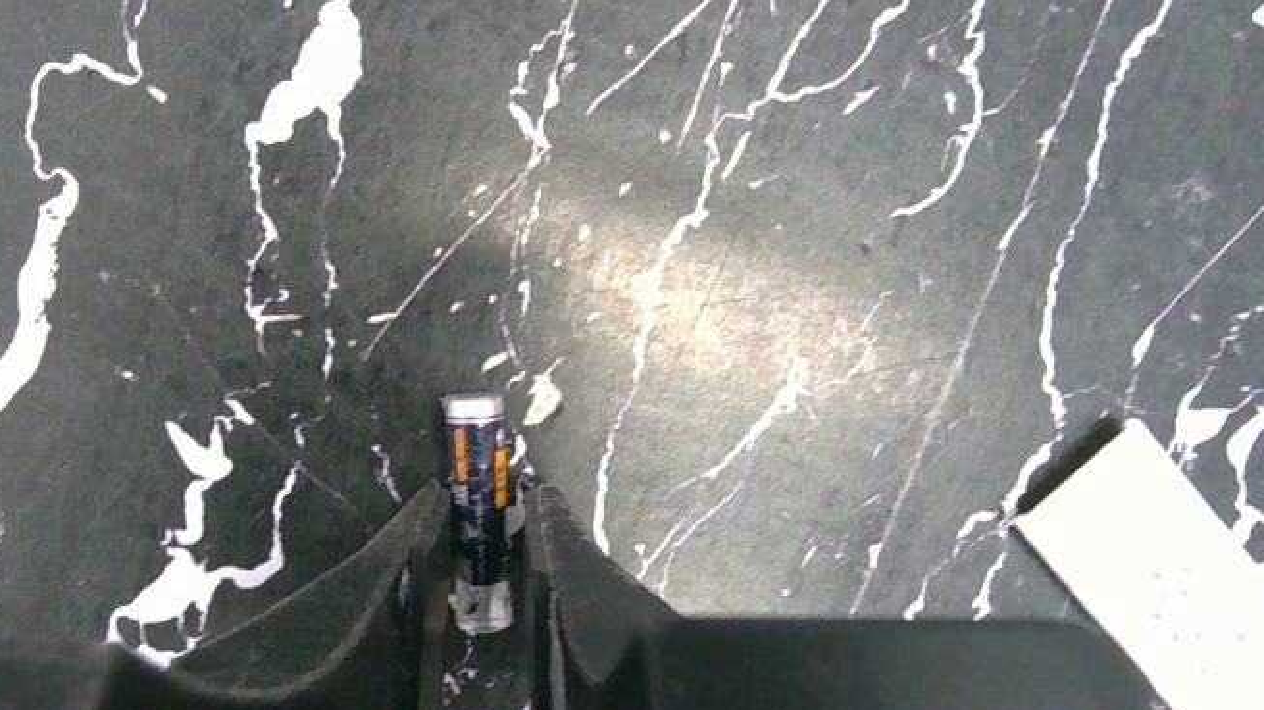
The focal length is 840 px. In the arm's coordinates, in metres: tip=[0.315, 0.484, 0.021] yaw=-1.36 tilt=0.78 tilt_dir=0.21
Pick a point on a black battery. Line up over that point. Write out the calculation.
Black battery: at (476, 431)
Where the gripper would land: (482, 505)
Gap right in the image ~ -0.001 m
Gap up in the image ~ 0.014 m
Image right, in the arm's axes = (cos(yaw), sin(yaw)) = (cos(-1.36), sin(-1.36)) = (0.209, -0.978)
Image up, in the arm's axes = (-sin(yaw), cos(yaw)) = (0.978, 0.209)
Move = gap right * image right + gap up * image up = -0.001 * (0.209, -0.978) + 0.014 * (0.978, 0.209) = (0.013, 0.004) m
New position = tip + move = (0.315, 0.484) + (0.013, 0.004) = (0.328, 0.488) m
Distance to move = sqrt(0.013**2 + 0.004**2) = 0.014 m
Already lined up (within 0.02 m)? 0.014 < 0.02, so yes
